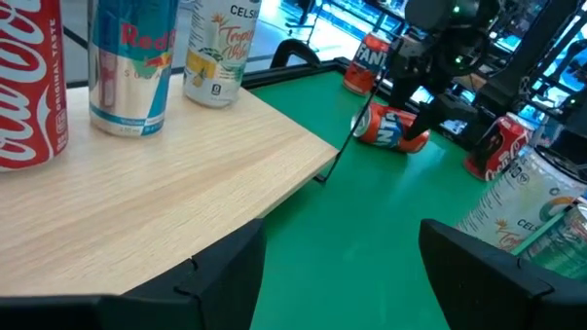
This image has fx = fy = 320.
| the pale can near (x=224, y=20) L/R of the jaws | left |
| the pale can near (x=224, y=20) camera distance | 10.5 in |
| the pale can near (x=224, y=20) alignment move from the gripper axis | 3.4 in left, 3.6 in up |
